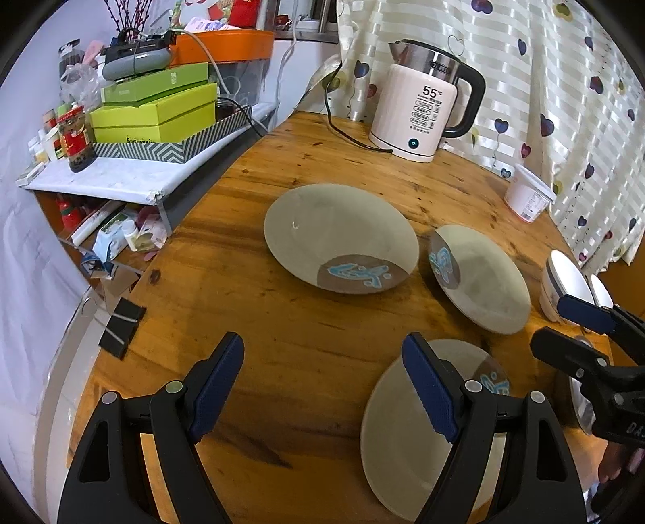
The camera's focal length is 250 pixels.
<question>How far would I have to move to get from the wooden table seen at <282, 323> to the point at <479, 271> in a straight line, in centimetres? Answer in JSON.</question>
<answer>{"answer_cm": 22.5}</answer>
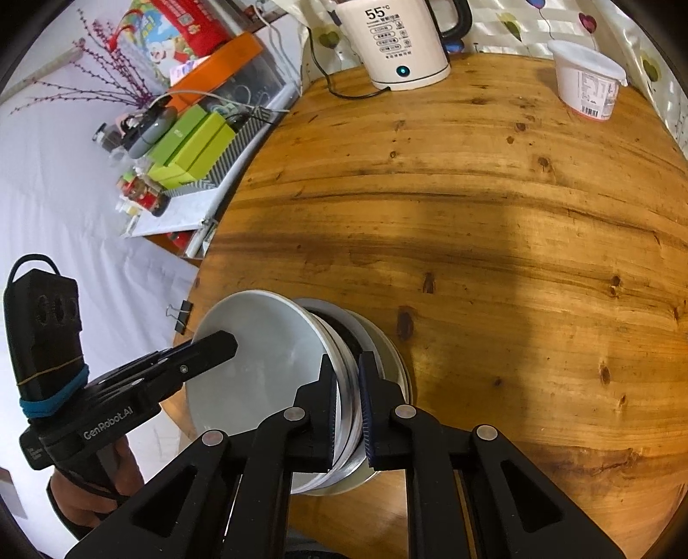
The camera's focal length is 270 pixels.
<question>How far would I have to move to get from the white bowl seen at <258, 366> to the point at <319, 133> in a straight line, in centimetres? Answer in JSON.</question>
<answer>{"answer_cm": 35.9}</answer>
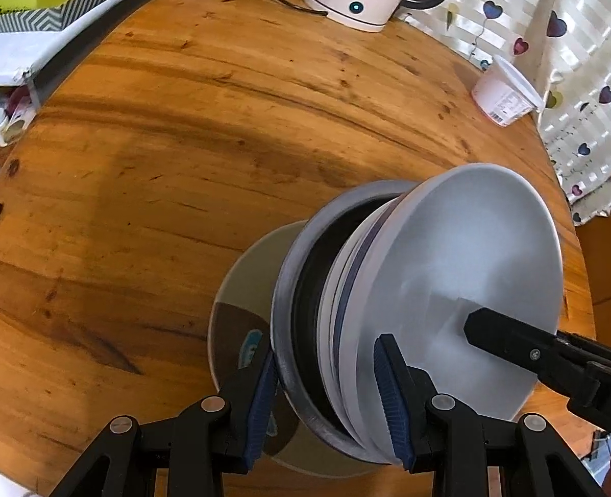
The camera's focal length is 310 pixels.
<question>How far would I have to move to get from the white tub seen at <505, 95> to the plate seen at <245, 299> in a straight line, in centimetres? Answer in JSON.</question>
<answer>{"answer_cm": 48.8}</answer>
